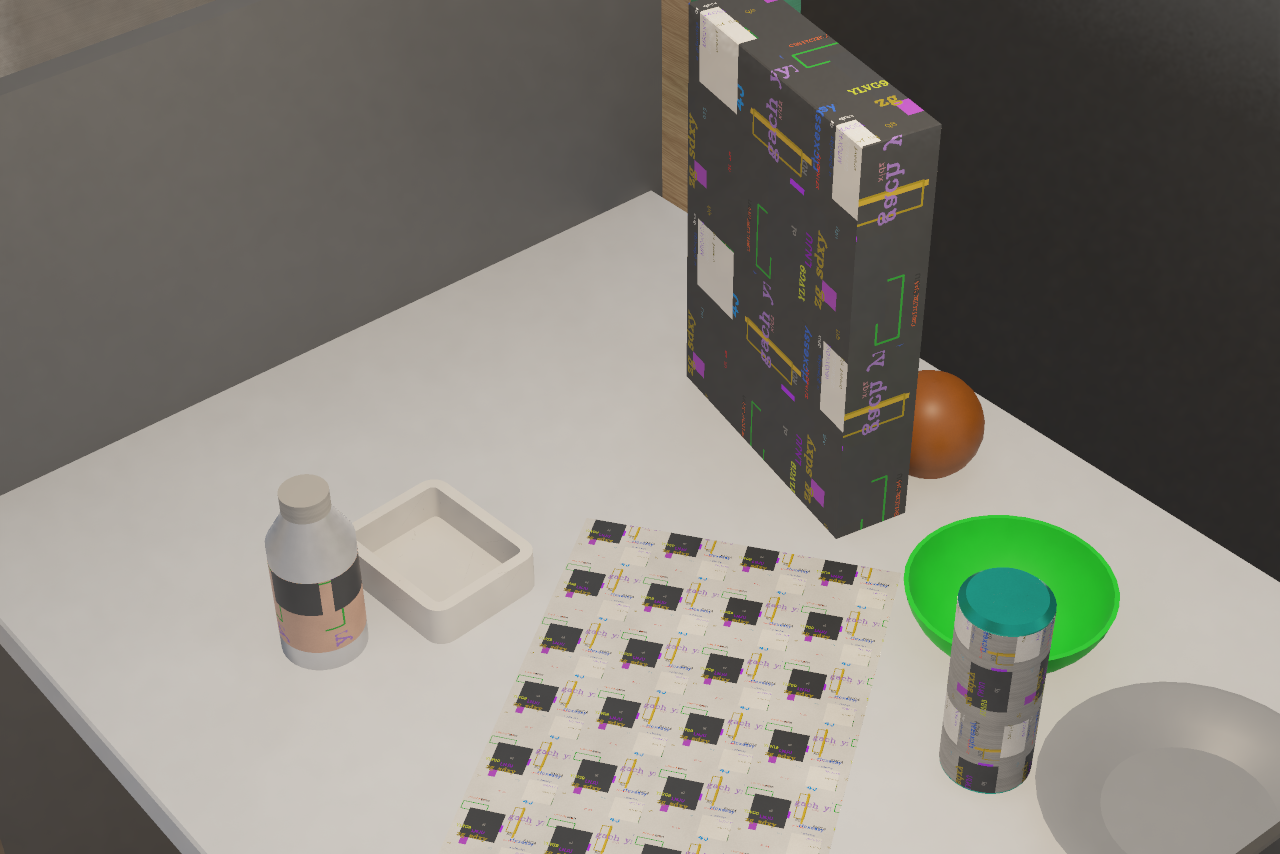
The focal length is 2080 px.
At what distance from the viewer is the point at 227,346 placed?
146.7 centimetres

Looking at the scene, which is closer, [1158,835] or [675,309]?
[1158,835]

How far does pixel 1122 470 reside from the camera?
5.458 feet

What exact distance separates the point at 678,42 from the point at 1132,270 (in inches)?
65.09

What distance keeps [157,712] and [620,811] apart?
288 mm

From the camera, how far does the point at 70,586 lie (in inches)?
52.29

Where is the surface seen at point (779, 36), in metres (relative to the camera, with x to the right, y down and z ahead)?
(0.085, -0.239, 1.270)

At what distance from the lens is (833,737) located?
48.07 inches

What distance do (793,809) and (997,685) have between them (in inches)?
5.57

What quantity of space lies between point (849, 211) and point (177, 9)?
81.73 inches

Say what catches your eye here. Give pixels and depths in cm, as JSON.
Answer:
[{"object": "box", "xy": [807, 254], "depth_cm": 126.8}, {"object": "tray", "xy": [441, 561], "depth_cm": 133.9}]

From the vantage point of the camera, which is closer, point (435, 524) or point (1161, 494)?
point (435, 524)

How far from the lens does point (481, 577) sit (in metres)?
1.29

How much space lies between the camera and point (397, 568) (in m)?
1.33

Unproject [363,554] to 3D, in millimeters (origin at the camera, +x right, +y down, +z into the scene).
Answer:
(-174, 80, 1307)

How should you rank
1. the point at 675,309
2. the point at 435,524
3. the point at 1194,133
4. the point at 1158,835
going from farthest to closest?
the point at 675,309
the point at 1194,133
the point at 435,524
the point at 1158,835

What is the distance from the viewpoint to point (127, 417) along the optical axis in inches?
56.62

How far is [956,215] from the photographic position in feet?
5.54
